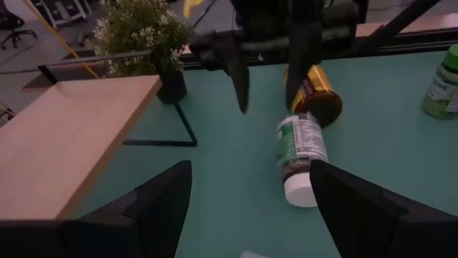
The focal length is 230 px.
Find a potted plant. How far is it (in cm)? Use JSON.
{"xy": [140, 26], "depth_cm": 37.1}
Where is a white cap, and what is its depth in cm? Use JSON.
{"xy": [299, 194], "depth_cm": 26.2}
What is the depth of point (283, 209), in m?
0.294
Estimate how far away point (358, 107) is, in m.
0.385
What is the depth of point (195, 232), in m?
0.297
